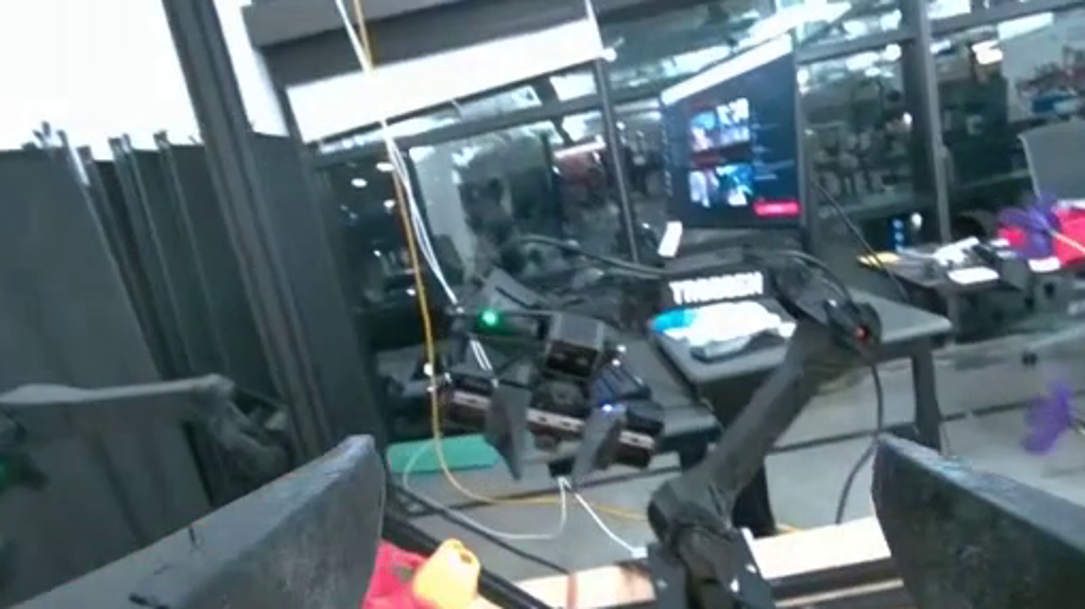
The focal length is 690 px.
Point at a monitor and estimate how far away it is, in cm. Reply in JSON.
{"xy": [730, 120], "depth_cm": 128.0}
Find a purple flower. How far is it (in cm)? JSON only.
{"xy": [1054, 418], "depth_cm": 30.7}
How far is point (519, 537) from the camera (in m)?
2.803
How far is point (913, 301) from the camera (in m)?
2.424
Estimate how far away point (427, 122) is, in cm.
338.0
